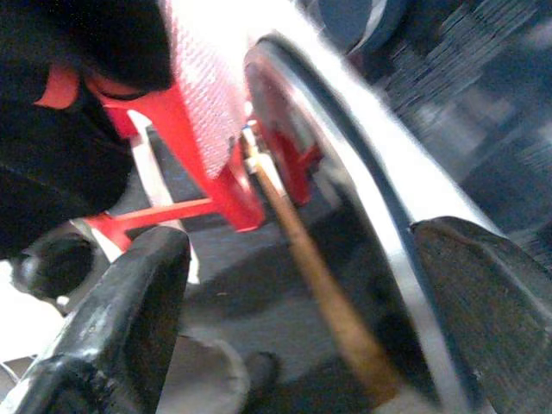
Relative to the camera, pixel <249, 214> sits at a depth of 71.4 cm.
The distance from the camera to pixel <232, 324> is 69.9 cm.
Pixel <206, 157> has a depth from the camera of 48.5 cm.
